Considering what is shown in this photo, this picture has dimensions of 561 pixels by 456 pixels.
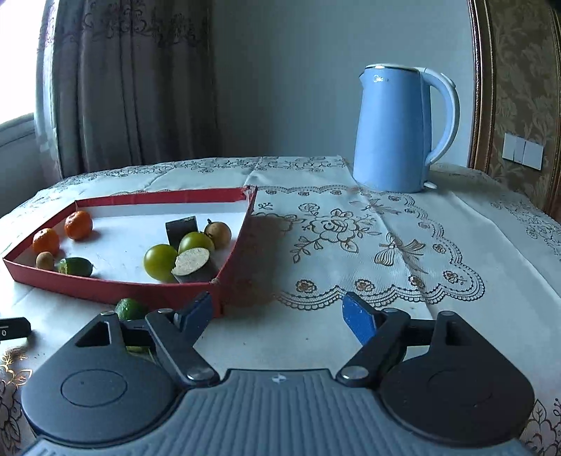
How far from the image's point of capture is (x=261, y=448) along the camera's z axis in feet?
0.12

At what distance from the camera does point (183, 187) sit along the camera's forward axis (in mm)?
467

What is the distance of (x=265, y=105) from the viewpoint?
114.8 cm

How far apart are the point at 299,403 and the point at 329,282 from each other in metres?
0.18

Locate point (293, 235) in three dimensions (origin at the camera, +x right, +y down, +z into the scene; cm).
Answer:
(1.7, 0.3, 29.8)

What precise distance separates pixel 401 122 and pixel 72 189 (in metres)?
0.76

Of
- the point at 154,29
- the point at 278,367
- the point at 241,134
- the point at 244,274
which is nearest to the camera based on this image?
the point at 278,367

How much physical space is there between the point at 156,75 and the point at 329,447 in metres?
1.24

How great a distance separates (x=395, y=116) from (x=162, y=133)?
1.00 meters

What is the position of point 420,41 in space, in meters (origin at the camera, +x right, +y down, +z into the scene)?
(0.535, -0.722, 0.678)

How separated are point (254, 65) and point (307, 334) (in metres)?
1.26

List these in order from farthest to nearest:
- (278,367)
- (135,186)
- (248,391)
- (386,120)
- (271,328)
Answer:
(135,186) > (386,120) > (271,328) > (278,367) > (248,391)

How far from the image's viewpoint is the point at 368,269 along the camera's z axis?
0.24 metres

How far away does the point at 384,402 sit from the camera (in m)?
0.04

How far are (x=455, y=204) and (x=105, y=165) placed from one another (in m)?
1.07

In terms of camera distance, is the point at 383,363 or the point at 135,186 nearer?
the point at 383,363

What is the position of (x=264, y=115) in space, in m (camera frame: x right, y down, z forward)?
(-0.067, -0.564, 1.174)

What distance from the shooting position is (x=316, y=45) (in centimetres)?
92.1

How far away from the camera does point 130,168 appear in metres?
0.65

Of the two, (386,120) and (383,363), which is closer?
(383,363)

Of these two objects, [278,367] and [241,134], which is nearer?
[278,367]

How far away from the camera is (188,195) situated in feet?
1.12

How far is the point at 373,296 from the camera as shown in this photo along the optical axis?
20.7 centimetres
